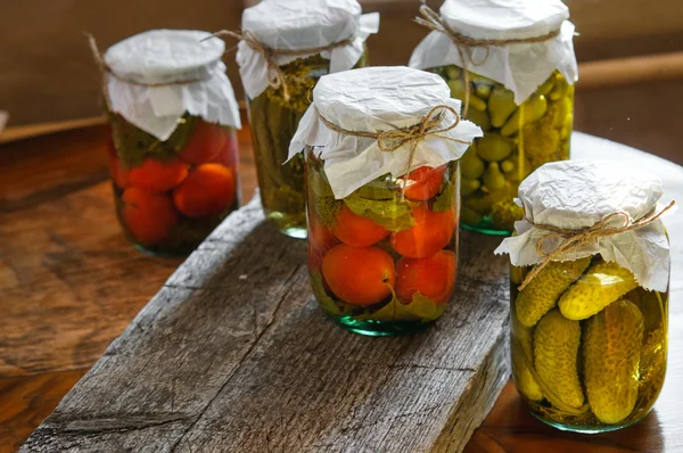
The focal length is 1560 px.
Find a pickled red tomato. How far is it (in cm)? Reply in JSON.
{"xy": [359, 273], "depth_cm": 105.6}
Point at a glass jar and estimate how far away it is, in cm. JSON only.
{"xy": [590, 295], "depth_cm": 98.3}
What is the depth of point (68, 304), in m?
1.24
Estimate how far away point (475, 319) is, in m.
1.11
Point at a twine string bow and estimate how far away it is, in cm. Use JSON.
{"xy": [406, 133], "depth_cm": 100.2}
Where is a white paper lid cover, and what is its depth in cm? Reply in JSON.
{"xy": [378, 116], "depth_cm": 99.9}
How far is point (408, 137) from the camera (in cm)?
100.3
